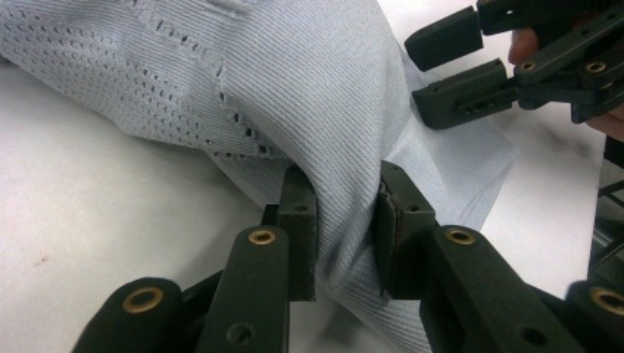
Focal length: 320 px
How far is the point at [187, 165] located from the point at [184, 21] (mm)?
Around 67 mm.

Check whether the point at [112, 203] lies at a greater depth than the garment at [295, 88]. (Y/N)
Y.

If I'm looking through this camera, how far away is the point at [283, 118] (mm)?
Around 85 mm.

